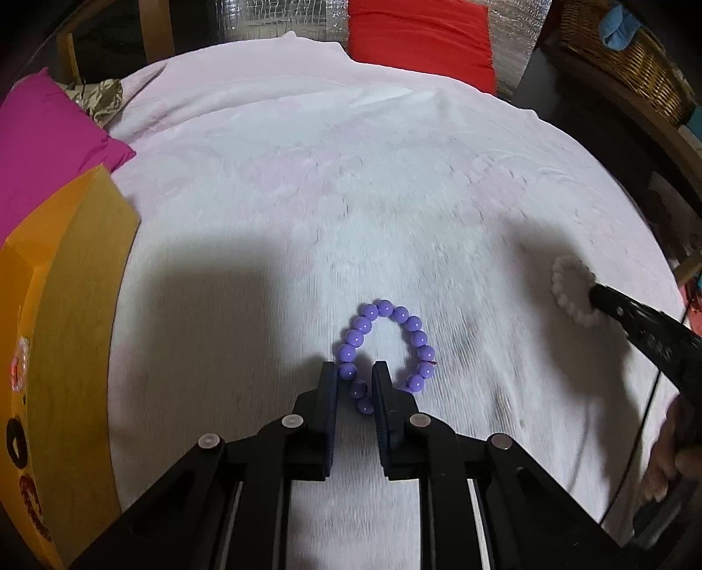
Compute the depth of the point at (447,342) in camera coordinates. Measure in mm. 137 millimetres
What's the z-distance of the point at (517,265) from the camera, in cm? 16 centimetres
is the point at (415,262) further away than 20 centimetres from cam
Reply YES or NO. NO
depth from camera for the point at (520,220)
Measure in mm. 185 millimetres
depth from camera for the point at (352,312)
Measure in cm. 14 centimetres
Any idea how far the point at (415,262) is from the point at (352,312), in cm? 5 centimetres
